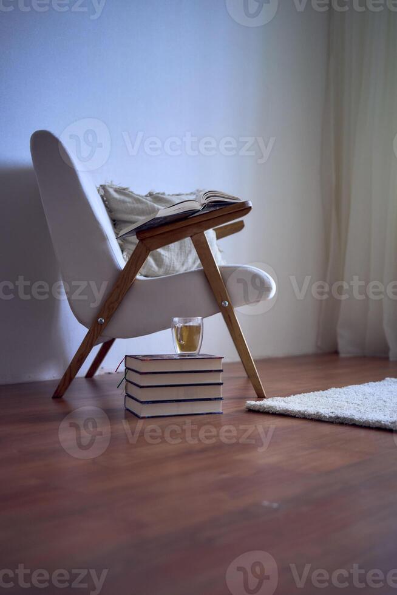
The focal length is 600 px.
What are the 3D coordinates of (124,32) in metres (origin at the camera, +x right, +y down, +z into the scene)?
(-0.34, -1.24, 2.81)

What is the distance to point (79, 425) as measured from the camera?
1.53 m

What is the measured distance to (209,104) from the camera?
325cm

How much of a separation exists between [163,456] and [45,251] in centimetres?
148

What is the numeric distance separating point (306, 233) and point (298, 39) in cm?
123

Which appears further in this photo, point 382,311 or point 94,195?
point 382,311

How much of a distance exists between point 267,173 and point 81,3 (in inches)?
58.0

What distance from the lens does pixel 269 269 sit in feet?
12.0

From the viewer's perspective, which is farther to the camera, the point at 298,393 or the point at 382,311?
the point at 382,311

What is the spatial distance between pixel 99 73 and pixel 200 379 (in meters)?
1.69

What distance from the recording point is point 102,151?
2.73 meters

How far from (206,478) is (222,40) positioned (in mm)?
2846

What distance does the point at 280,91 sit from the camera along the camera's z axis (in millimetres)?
3721

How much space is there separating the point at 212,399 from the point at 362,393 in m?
0.59

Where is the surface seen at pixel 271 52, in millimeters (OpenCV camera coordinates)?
(444, -1485, 3643)

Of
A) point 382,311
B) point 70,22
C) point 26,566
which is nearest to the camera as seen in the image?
point 26,566

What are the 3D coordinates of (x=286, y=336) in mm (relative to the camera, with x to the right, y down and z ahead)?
(558, 244, 3797)

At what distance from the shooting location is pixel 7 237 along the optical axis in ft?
7.84

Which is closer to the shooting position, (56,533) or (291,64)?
(56,533)

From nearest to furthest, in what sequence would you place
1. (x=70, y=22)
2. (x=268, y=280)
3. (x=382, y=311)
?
(x=268, y=280) → (x=70, y=22) → (x=382, y=311)

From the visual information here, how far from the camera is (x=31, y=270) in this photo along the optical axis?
2.45 metres

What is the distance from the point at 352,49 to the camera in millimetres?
3859

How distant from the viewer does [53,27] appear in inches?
99.1
